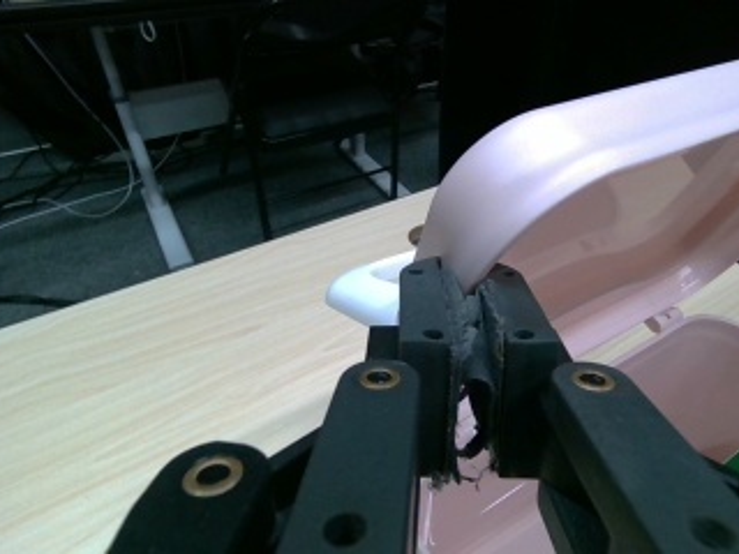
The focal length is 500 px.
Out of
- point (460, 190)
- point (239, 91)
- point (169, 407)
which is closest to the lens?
point (460, 190)

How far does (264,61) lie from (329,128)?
0.772 ft

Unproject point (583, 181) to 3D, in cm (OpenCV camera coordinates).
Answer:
(3.9, -1.8, 8.9)

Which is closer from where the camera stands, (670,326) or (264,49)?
(670,326)

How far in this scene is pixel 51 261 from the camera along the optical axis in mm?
1549

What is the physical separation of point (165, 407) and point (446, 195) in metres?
0.35

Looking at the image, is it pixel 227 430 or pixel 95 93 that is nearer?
pixel 227 430

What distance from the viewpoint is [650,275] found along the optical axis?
0.818 feet

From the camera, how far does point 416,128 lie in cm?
222.1

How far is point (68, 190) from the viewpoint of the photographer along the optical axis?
1865mm

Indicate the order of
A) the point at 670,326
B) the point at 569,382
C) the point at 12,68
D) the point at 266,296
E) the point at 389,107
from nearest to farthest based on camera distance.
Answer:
the point at 569,382
the point at 670,326
the point at 266,296
the point at 389,107
the point at 12,68

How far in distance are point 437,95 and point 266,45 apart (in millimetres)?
1517

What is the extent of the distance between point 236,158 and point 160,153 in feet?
0.93

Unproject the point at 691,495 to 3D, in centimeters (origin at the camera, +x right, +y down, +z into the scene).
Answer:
(3.4, 2.3, 4.9)

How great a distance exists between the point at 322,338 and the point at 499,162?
355 mm

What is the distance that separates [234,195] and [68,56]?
2.104 ft

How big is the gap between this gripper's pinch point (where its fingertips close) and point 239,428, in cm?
30.3

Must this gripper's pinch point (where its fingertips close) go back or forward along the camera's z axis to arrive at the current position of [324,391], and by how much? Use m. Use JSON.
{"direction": "forward", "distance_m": 0.282}

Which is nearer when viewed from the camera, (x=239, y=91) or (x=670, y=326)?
(x=670, y=326)

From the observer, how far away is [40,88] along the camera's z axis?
67.05 inches

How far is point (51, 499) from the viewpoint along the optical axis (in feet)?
1.10

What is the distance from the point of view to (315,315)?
1.502 ft

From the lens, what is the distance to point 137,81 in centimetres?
152.9

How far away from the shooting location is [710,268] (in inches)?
9.99

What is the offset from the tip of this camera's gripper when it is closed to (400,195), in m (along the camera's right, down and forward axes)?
(0.091, -0.290, 1.620)

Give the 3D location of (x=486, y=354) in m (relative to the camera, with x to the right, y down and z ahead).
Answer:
(0.021, 0.014, 0.087)

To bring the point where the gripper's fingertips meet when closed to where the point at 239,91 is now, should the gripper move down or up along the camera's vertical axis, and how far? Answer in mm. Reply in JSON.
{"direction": "up", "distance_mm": 453}
